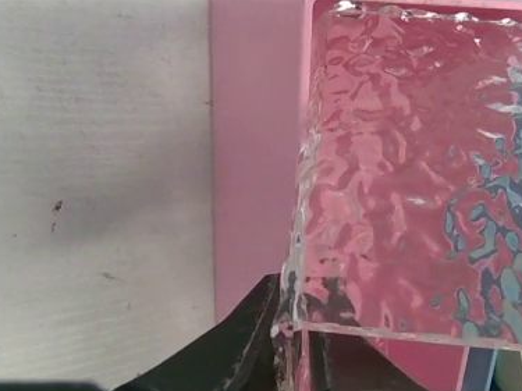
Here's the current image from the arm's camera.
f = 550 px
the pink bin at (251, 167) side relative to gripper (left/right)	left
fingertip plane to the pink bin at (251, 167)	3.7 centimetres
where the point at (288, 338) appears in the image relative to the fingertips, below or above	below
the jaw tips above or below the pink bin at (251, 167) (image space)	below
